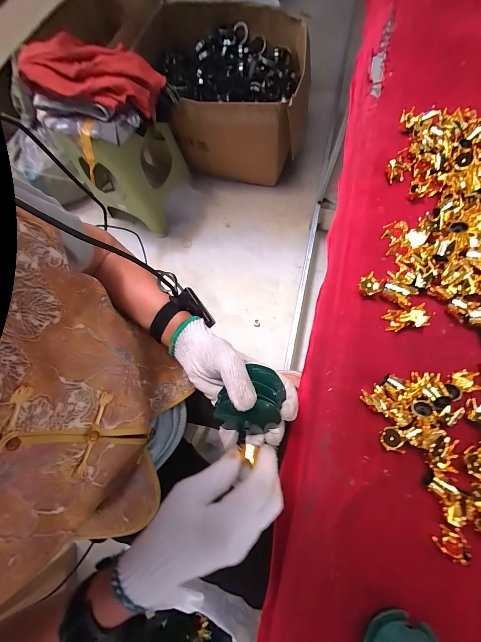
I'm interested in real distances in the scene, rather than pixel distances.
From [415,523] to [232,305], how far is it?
0.962 metres

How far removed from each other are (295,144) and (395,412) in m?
1.111

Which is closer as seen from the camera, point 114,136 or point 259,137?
point 114,136

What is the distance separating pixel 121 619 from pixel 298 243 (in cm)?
123.7

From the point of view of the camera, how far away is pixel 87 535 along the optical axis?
39.7 centimetres

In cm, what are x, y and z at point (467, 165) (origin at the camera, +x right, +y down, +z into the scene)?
(33.0, -22.5, 39.0)

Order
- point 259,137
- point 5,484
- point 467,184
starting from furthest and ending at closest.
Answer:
point 259,137
point 467,184
point 5,484

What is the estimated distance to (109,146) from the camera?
0.847 metres

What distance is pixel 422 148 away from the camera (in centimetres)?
41.3

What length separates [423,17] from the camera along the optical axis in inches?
20.03

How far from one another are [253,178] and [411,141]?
95.4 cm

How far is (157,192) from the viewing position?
1.122m

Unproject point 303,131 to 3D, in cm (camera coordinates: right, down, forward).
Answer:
(23.8, -71.8, 101.5)

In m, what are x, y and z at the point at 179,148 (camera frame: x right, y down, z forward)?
(-0.270, -0.760, 1.181)

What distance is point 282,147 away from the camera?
1099mm

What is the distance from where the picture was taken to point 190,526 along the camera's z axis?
240 mm

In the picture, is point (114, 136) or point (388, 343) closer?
point (388, 343)

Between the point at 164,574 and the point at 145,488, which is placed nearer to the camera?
the point at 164,574

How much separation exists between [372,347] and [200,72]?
1302mm

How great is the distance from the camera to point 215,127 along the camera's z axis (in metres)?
1.038

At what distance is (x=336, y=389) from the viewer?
1.143 ft

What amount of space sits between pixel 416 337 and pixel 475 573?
26.2 centimetres

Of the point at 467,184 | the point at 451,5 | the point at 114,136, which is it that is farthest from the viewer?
the point at 114,136
